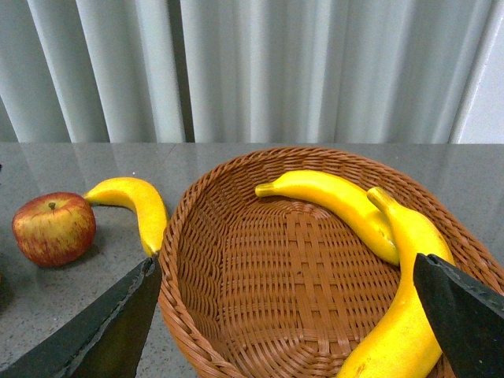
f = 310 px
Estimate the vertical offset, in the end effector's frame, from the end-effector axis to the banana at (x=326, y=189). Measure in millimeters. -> 111mm down
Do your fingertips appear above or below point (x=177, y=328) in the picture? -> above
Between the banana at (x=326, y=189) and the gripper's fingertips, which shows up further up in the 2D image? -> the banana at (x=326, y=189)
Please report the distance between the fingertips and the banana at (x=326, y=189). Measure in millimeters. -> about 279mm
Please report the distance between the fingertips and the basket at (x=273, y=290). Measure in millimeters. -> about 190mm
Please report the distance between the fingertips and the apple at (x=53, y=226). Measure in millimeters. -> about 284mm
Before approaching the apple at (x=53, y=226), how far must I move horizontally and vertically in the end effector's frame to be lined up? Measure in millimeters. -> 202mm left; 109mm down
